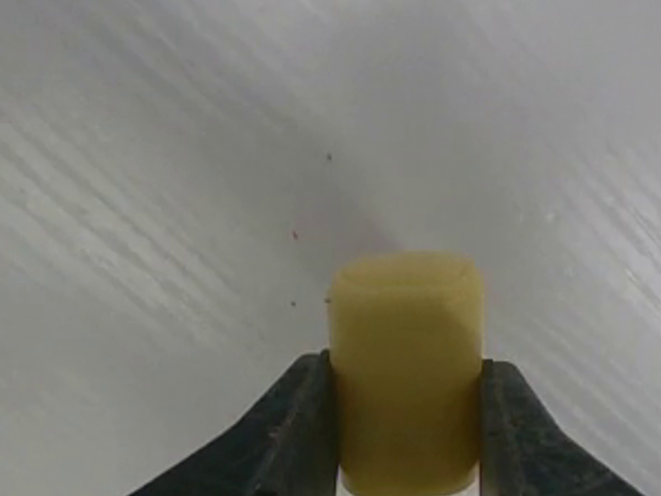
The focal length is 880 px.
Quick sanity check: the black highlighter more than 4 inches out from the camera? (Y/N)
Black highlighter not found
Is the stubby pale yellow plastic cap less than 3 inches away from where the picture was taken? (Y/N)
N
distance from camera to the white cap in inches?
Can't see any white cap
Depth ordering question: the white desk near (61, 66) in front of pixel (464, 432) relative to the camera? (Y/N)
N
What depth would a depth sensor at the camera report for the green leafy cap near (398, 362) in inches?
Not in this picture
